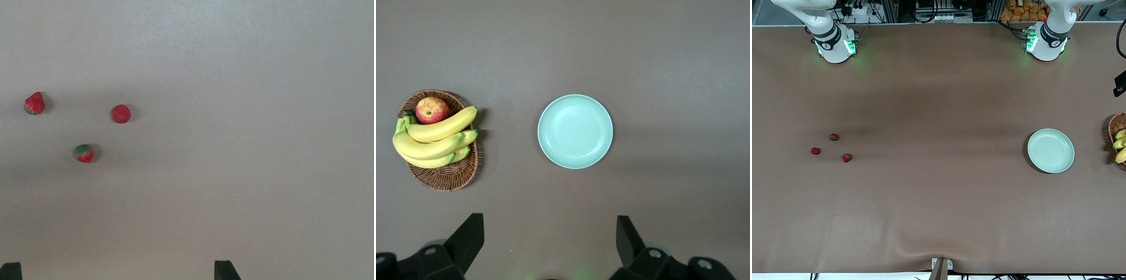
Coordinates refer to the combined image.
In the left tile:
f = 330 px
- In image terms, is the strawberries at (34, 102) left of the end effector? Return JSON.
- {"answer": true}
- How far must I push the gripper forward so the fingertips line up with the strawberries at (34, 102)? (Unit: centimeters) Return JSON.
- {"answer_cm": 39.5}
